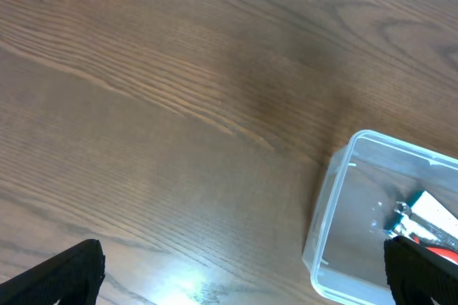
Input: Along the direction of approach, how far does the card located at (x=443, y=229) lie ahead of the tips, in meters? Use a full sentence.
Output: The approach-axis offset between the TCP and the card located at (x=443, y=229) is 0.207 m.
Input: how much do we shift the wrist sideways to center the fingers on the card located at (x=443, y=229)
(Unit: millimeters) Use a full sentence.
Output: The left/right gap between the gripper fingers and the card located at (x=443, y=229) measures 248 mm to the right.
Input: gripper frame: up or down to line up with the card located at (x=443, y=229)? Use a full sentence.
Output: In the end effector's frame, pointing straight at the card located at (x=443, y=229) requires the gripper to move down.
